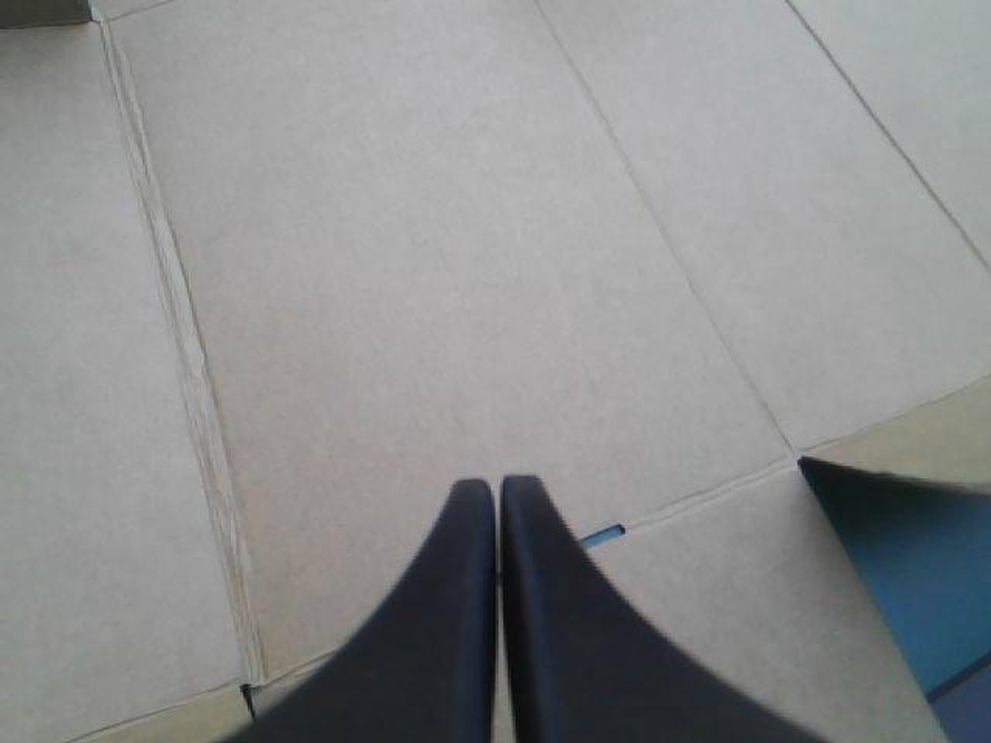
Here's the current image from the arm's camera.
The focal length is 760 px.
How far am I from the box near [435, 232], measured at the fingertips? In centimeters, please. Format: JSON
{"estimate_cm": 19.1}
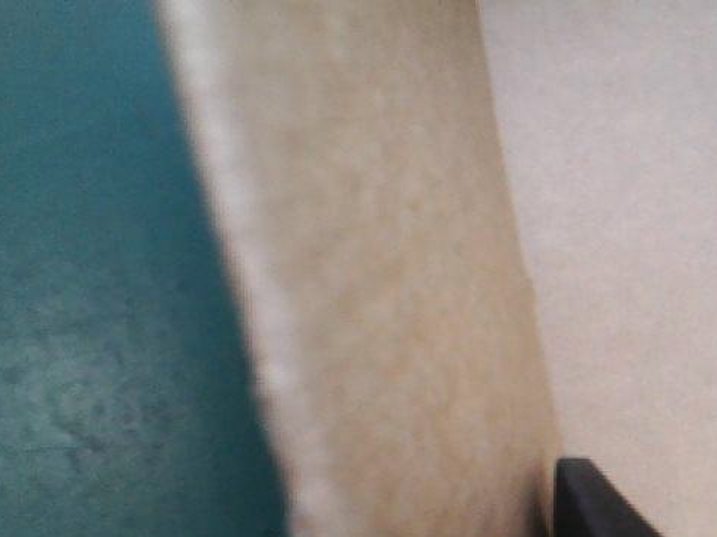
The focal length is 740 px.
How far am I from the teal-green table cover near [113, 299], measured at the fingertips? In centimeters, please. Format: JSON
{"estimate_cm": 8.8}
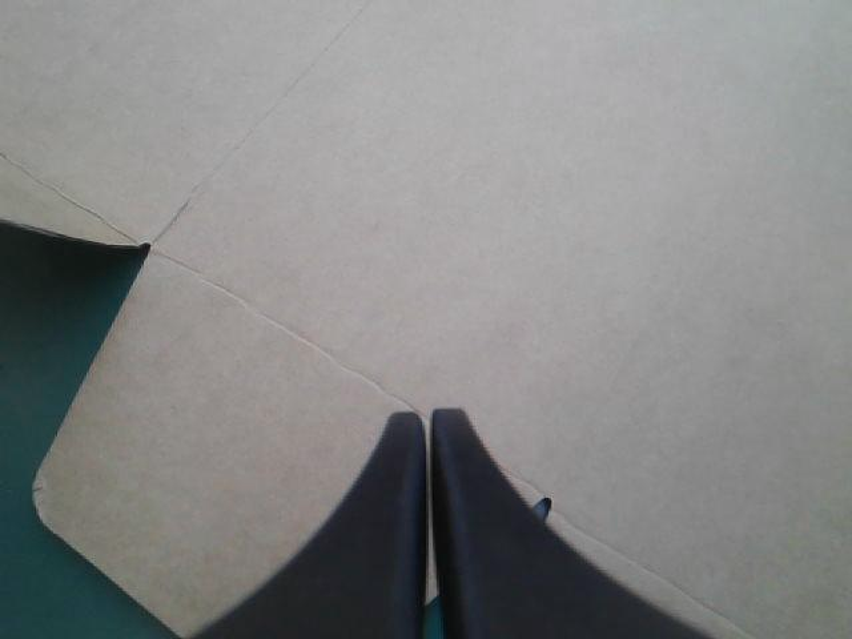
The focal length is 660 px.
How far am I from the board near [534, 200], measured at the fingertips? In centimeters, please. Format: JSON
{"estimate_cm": 17.2}
